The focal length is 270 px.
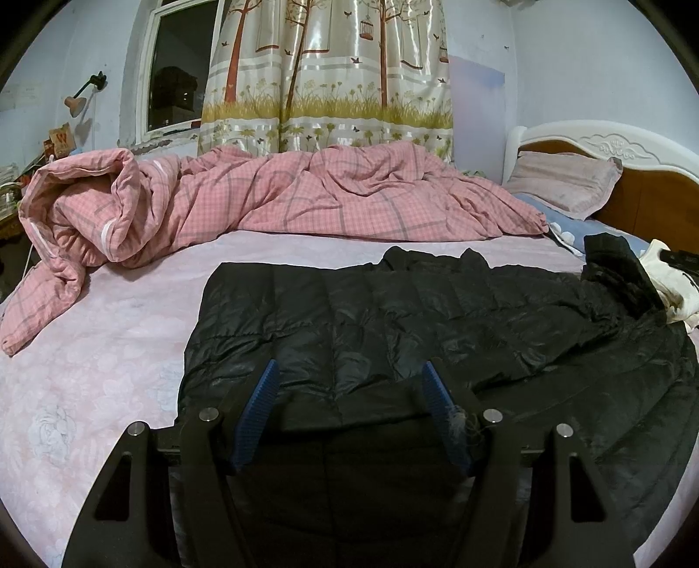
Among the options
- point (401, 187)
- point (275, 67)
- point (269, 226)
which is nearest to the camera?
point (269, 226)

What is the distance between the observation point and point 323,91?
2.966ft

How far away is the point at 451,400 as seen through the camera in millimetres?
86

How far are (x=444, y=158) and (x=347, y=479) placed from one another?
4.659ft

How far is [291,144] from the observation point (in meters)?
1.030

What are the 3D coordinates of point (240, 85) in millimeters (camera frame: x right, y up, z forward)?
(-444, 858, 807)

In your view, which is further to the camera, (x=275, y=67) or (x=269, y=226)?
(x=275, y=67)

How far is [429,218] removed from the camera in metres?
0.514

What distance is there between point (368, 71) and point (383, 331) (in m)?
1.175

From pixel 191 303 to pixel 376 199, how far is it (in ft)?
1.434

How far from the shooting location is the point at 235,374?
16.5 centimetres

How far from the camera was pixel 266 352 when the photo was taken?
0.598 ft

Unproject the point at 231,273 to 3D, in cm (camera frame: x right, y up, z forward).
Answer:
(-11.4, 1.8, 24.7)

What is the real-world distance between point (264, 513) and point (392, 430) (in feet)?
0.260

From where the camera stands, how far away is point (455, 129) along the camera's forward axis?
3.735 feet

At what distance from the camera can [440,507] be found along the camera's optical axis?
9.5 cm

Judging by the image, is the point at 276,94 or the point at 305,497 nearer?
the point at 305,497
